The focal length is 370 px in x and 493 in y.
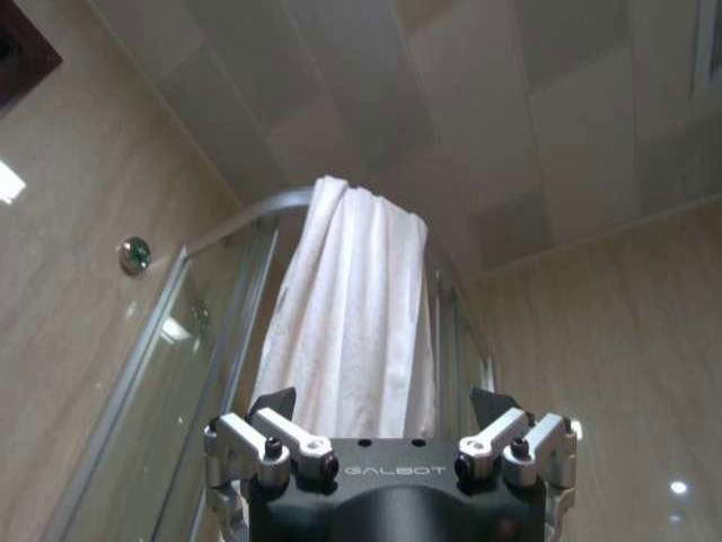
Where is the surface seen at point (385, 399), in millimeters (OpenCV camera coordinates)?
(46, 196, 788)

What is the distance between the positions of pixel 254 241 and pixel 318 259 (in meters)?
0.297

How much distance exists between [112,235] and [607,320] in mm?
1708

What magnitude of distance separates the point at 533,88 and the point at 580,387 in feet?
2.574

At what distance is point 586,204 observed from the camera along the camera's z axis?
1.439 m

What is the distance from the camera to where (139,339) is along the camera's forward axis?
113.3 cm

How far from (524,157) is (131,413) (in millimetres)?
1431

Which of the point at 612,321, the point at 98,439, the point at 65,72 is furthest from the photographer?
the point at 612,321

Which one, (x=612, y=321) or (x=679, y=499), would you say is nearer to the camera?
(x=679, y=499)

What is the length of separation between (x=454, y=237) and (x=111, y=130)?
1318 mm

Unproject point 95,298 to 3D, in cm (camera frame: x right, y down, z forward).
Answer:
(-78.1, 4.6, 105.8)

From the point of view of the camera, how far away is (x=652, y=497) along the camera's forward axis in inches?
40.65

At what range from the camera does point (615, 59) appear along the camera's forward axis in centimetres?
112.6

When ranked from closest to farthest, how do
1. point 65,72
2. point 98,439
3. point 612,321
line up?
point 98,439 < point 65,72 < point 612,321

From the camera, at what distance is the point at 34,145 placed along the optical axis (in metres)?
1.005

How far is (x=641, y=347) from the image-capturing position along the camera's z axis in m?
1.239

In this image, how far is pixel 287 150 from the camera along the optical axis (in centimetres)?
145.6

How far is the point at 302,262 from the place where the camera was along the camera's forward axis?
2.863 feet

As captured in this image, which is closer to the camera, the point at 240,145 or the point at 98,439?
the point at 98,439

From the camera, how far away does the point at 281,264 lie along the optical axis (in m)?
1.084

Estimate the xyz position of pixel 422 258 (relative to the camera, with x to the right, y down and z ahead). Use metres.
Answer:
(0.164, -0.041, 1.032)

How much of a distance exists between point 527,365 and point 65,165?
1.617m
